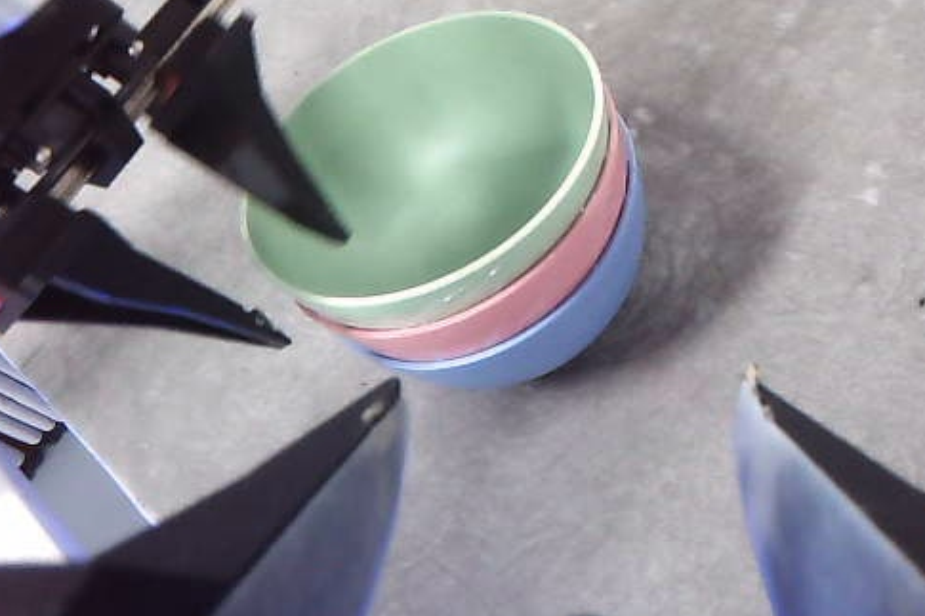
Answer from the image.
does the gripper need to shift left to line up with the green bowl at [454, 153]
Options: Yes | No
Yes
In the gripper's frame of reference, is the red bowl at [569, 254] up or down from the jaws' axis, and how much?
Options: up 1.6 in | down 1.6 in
down 1.6 in
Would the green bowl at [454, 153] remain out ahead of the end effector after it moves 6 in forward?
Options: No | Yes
Yes
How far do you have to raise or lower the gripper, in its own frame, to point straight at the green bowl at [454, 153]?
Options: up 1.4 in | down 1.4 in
down 1.4 in
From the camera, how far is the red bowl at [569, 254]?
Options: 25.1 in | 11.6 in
11.6 in
